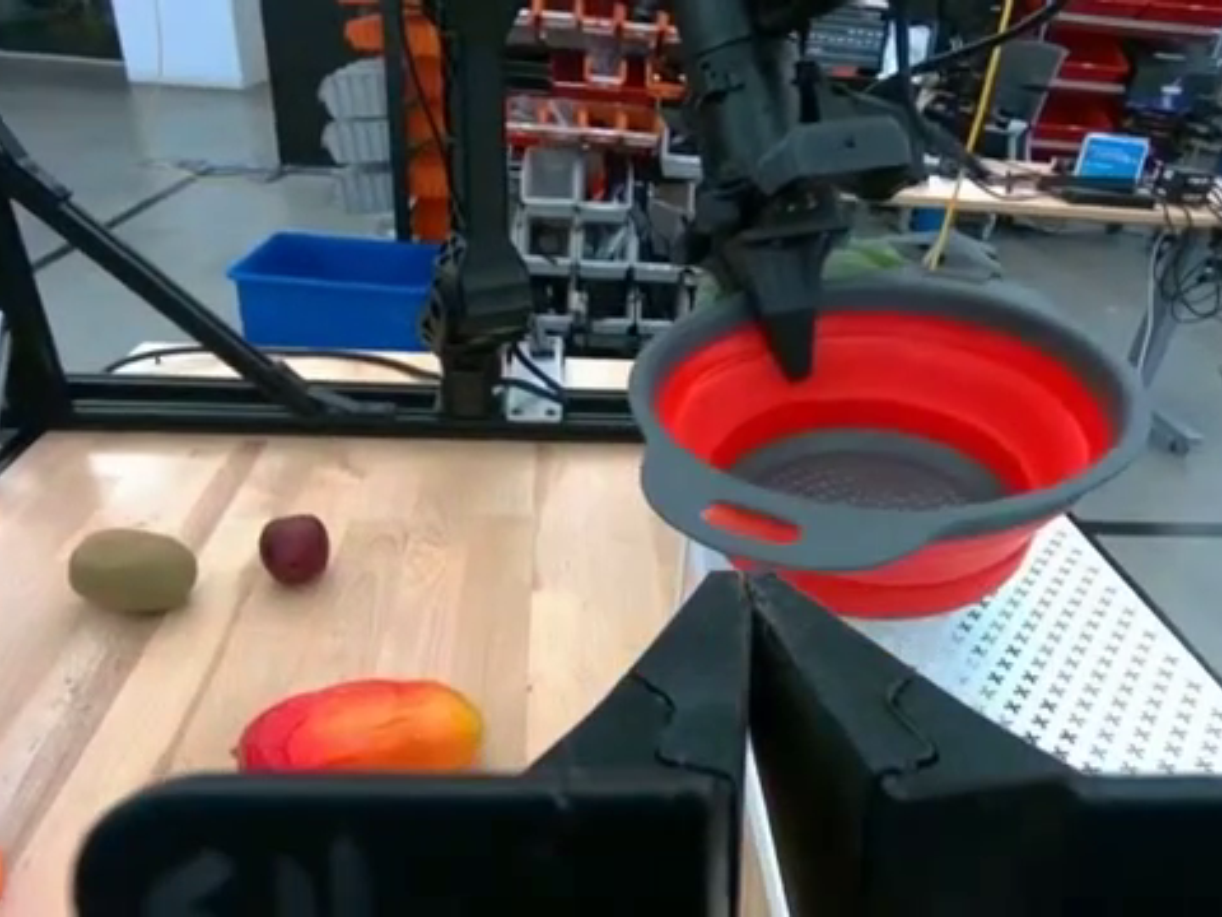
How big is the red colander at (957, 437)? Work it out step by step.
Physical size ~ 18.8 cm
Edges: (642, 479), (1149, 413)
Size in the image = sqrt((1149 - 642)**2 + (479 - 413)**2) = 511 px
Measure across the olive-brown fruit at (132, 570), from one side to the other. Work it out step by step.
Physical size ~ 5.1 cm
Edges: (128, 613), (137, 532)
Size in the image = sqrt((137 - 128)**2 + (613 - 532)**2) = 81 px
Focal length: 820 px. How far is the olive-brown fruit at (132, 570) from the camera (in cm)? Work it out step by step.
Distance = focal length * physical size / size in the image = 820 * 5.1 / 81 = 51.6 cm
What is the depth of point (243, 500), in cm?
64.1
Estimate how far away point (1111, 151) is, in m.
2.48
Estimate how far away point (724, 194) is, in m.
0.39
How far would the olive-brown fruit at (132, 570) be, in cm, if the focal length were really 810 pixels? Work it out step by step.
Distance = focal length * physical size / size in the image = 810 * 5.1 / 81 = 51.0 cm
